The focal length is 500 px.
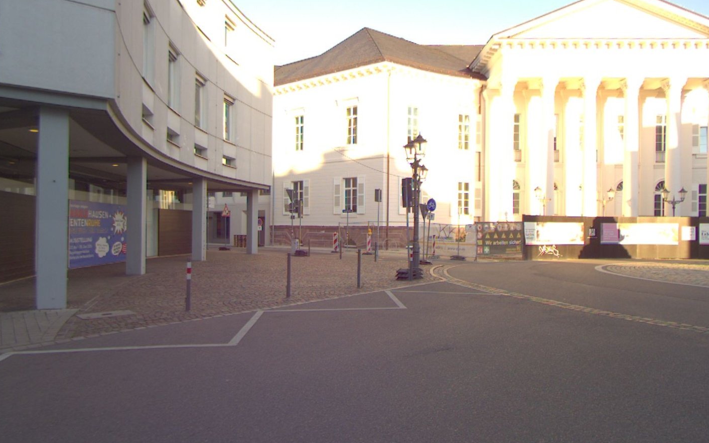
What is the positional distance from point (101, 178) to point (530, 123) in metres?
31.8

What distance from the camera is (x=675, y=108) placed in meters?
40.6

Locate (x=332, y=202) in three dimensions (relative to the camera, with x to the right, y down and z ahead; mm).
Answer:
(-1780, -1457, 38681)

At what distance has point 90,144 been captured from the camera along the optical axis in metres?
12.9

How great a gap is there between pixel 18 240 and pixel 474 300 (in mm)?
11752

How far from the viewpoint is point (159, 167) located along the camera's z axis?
60.9ft

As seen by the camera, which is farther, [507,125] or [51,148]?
[507,125]

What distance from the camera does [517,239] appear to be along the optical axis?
29.1 meters

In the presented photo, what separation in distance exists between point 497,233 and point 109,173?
20117 millimetres

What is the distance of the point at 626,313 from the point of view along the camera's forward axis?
8.86 m

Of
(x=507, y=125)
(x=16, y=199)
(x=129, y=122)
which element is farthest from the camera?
(x=507, y=125)

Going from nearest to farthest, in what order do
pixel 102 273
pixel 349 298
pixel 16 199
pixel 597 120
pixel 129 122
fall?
pixel 349 298, pixel 129 122, pixel 16 199, pixel 102 273, pixel 597 120

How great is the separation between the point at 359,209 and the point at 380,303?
27.7 m

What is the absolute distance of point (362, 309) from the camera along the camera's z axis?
893 cm

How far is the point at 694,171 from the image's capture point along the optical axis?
41.3 meters

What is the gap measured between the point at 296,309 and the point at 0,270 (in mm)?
8165

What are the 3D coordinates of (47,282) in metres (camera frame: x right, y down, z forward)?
(-5.49, 1.04, 8.58)

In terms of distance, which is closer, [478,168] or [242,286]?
[242,286]

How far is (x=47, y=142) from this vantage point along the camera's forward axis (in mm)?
8584

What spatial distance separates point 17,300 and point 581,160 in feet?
120

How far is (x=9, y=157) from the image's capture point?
15.0m

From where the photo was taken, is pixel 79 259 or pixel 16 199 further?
pixel 79 259

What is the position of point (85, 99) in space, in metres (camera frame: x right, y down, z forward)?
(-4.84, -2.11, 8.68)
